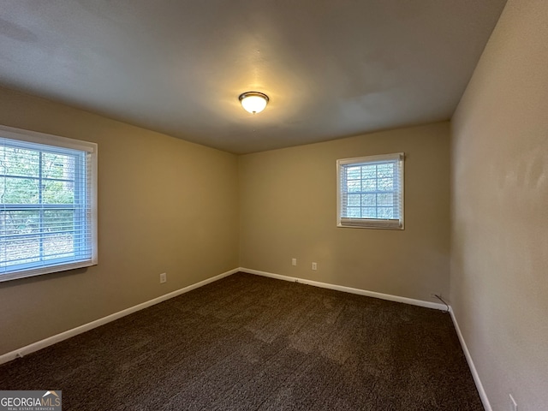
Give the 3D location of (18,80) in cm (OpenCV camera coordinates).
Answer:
(-211, -103, 194)

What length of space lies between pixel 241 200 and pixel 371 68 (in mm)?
3459

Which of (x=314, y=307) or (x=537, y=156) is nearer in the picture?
(x=537, y=156)

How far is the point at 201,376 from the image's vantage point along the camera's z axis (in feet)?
6.18

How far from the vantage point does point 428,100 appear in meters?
2.36

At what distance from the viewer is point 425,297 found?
10.2 feet

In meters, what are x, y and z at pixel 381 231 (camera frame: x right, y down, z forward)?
(1.55, 0.38, 3.38)

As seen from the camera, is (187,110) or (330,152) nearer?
(187,110)

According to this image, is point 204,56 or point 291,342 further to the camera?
point 291,342

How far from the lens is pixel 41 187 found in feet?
7.50

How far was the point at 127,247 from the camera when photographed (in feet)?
9.75

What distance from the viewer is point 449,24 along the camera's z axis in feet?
4.48

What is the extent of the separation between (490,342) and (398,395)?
2.32 ft

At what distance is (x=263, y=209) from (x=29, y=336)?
10.9ft

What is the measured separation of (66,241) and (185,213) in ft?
4.95

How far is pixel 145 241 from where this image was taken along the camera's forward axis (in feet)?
10.4

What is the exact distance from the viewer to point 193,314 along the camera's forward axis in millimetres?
2939

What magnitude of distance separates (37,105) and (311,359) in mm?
3476

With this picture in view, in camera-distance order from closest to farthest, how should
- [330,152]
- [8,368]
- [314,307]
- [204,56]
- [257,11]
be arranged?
[257,11] < [204,56] < [8,368] < [314,307] < [330,152]

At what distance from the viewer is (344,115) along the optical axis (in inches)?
107

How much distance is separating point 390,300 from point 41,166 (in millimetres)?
4376

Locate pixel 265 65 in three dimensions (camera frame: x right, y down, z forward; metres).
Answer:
(-0.07, -1.04, 1.75)

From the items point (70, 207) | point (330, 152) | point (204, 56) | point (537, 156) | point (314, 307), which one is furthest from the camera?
point (330, 152)
